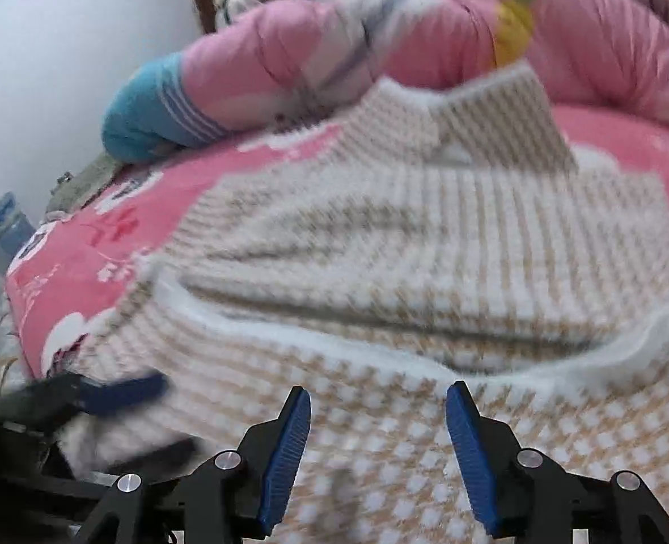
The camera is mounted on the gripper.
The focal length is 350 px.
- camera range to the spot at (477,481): 69 millimeters.
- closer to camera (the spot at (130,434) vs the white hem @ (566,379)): The white hem @ (566,379).
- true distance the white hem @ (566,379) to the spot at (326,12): 650 millimeters.
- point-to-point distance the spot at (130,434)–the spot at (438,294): 201 millimeters.
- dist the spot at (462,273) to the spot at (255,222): 180 millimeters.
